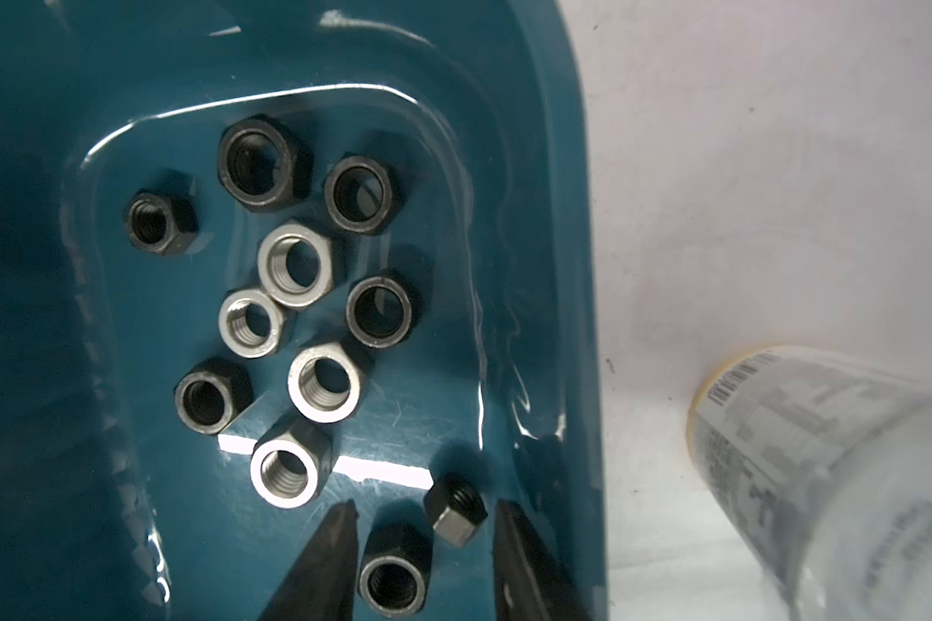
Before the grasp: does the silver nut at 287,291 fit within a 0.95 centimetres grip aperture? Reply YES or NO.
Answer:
NO
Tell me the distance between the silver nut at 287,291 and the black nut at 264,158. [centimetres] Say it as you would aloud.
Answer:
four centimetres
